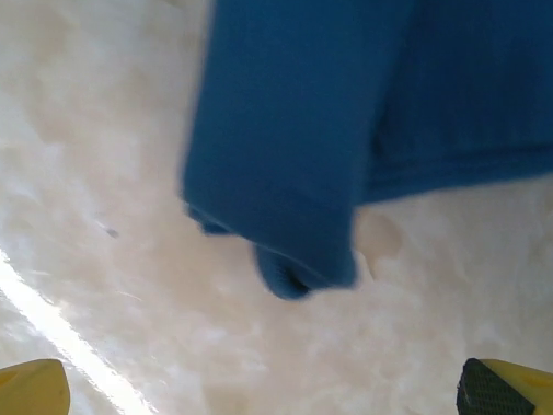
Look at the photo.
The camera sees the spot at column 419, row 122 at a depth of 21 cm.
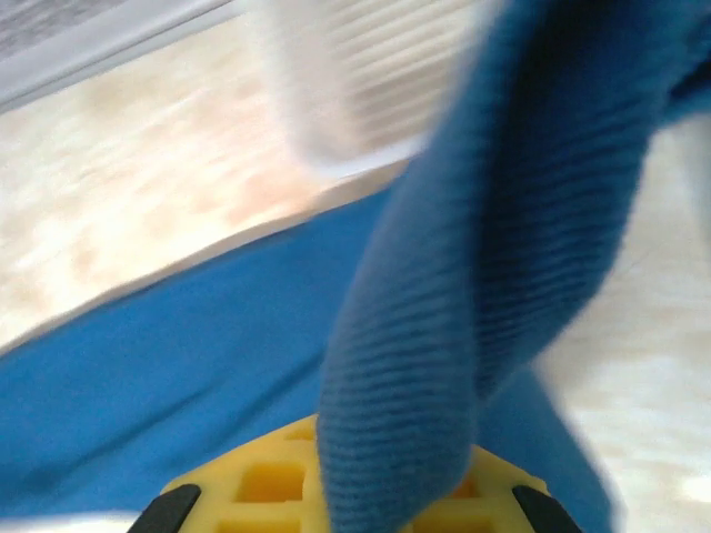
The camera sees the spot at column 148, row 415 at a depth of 47 cm.
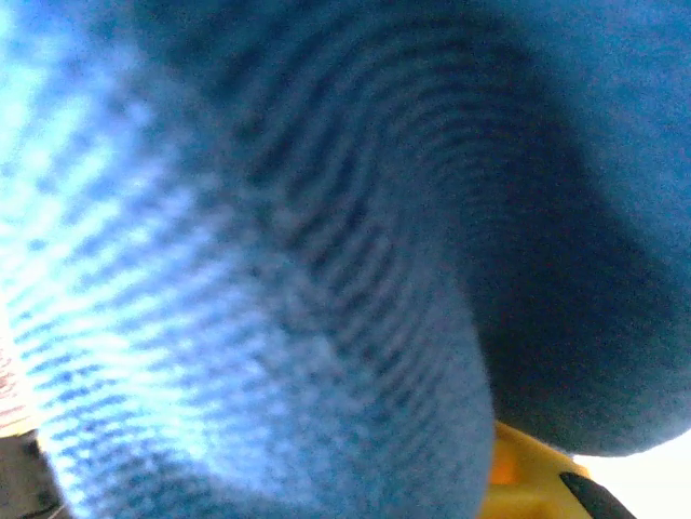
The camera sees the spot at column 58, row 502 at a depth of 40 cm.
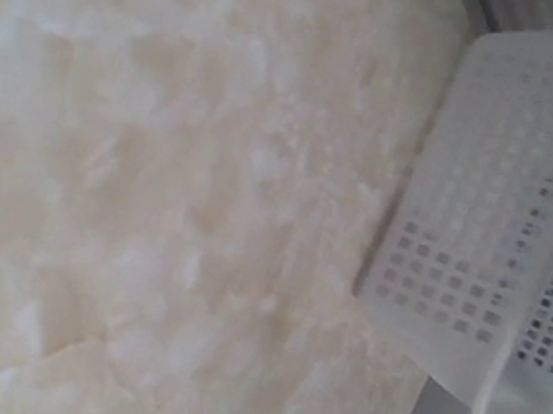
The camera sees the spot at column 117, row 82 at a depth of 25 cm.
